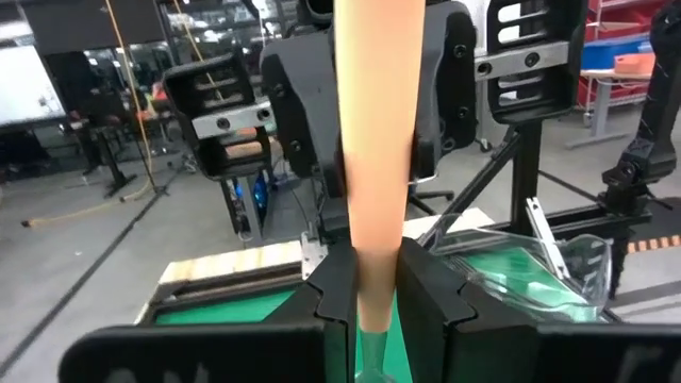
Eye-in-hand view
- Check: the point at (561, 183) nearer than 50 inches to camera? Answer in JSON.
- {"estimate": false}
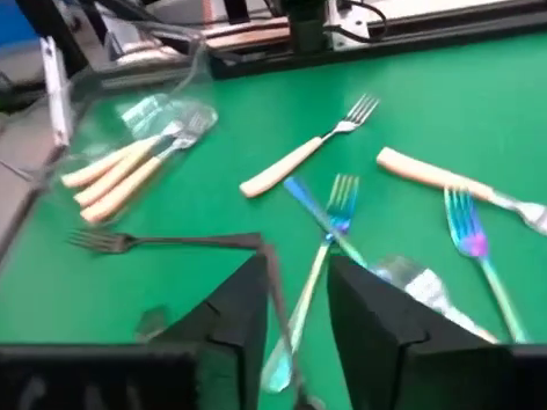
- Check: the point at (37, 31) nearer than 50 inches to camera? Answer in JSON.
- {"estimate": true}
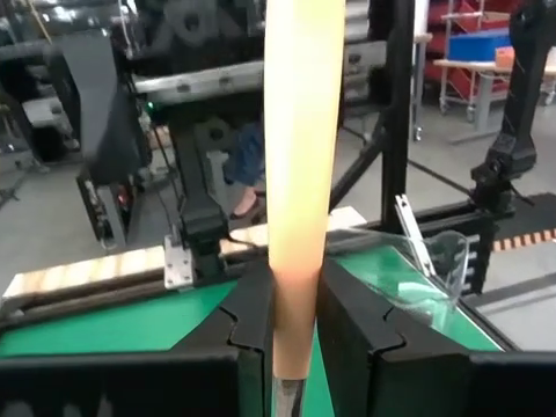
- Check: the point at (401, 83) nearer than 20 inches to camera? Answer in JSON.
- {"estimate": false}
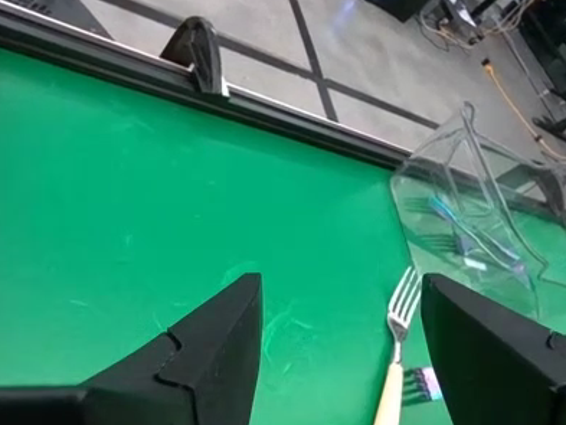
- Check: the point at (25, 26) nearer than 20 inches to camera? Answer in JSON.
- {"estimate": true}
